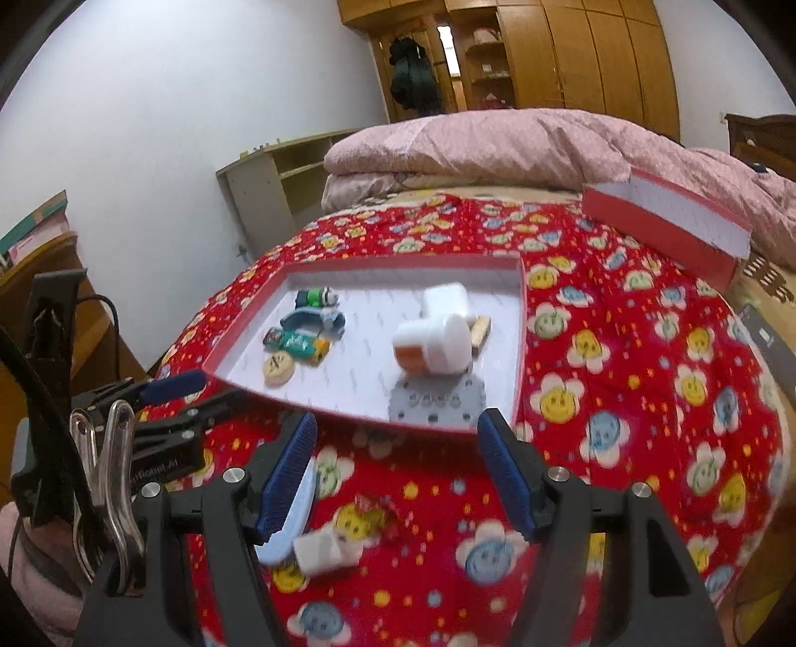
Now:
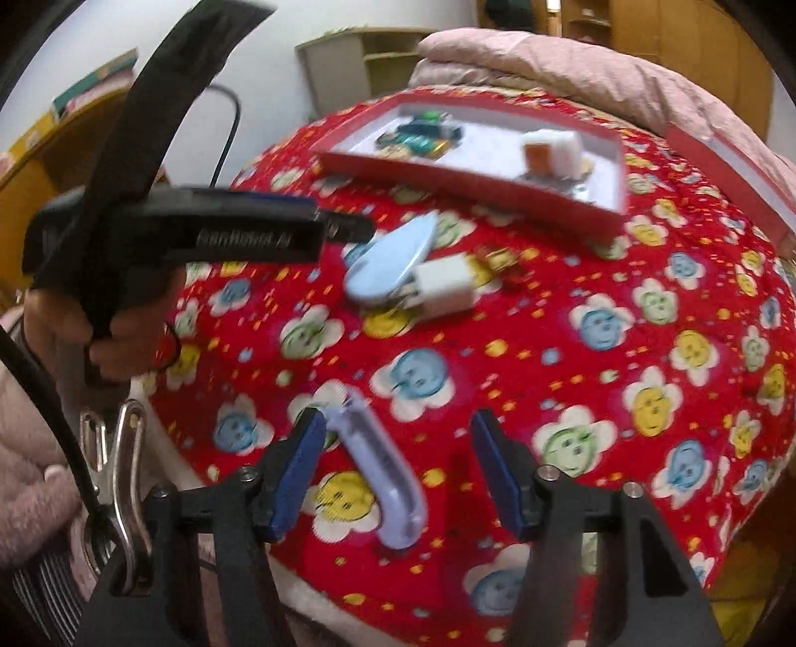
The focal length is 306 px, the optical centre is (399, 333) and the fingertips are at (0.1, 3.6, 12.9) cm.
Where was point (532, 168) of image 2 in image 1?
[408, 372]
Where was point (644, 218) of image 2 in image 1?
[554, 378]
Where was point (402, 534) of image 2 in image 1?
out of view
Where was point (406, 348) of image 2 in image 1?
[307, 601]
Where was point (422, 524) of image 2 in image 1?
out of view
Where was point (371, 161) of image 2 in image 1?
[250, 394]
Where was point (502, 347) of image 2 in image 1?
[386, 597]
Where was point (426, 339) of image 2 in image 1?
[321, 593]
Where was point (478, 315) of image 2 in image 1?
[363, 570]
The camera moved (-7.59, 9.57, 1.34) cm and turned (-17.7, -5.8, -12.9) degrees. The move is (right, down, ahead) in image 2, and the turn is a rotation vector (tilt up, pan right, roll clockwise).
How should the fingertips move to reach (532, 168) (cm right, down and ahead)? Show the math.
Same point in image 1: (408, 372)
Lens distortion: too large to triangulate
Estimated depth ≈ 20.1 cm
Right of the camera ≈ 10.6 cm
Down from the camera ≈ -13.1 cm
From the fingertips = (right, down, depth) - fingertips = (10.6, -13.1, 20.1) - (0.1, 3.6, 12.9) = (10.5, -16.7, 7.2) cm
Would closing now pinch that exact spot? no
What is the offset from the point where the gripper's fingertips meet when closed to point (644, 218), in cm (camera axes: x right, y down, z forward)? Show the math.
Same point in image 1: (554, 378)
Lens distortion: too large to triangulate
Estimated depth ≈ 18.3 cm
Right of the camera ≈ 20.7 cm
Down from the camera ≈ -9.7 cm
From the fingertips = (right, down, depth) - fingertips = (20.7, -9.7, 18.3) - (0.1, 3.6, 12.9) = (20.6, -13.3, 5.4) cm
Would closing now pinch that exact spot? no
